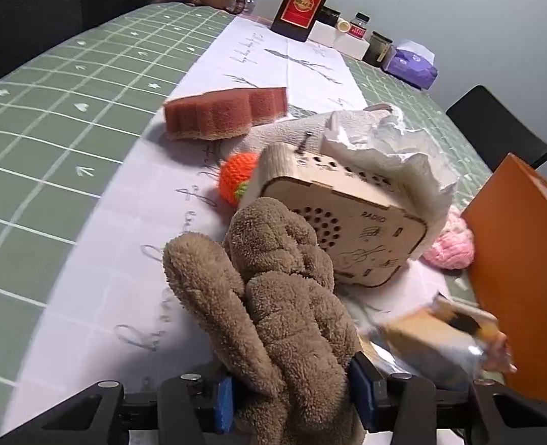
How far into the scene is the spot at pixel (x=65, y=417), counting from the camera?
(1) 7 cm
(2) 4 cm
1

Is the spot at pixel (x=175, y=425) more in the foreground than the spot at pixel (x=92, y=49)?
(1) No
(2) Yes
2

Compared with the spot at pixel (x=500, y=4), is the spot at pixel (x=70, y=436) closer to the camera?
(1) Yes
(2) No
1

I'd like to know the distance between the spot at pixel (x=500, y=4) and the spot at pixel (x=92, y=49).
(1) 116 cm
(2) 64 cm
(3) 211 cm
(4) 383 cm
1

